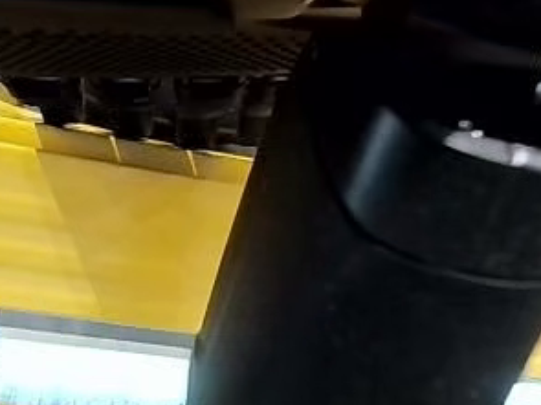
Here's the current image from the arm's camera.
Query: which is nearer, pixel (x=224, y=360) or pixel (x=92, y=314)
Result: Pixel (x=224, y=360)
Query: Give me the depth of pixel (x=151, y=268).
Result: 163 mm
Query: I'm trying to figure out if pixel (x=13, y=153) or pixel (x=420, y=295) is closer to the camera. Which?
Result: Pixel (x=420, y=295)
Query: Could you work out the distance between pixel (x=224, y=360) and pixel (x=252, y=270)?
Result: 14 mm
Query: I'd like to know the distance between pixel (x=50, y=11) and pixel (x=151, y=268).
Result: 111 mm
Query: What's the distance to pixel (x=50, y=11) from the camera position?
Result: 61 mm
